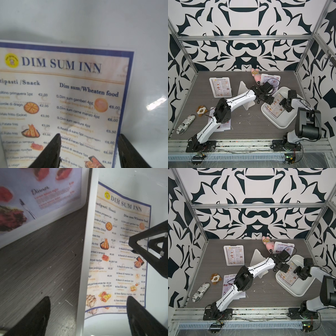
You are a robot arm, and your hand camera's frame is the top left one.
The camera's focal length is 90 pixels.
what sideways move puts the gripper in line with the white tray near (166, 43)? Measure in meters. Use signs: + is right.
0.052
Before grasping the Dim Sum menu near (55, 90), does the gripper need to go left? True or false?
true
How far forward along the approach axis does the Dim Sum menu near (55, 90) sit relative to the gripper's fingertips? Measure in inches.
0.8
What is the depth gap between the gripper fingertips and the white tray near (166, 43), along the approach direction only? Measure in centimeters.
0.9
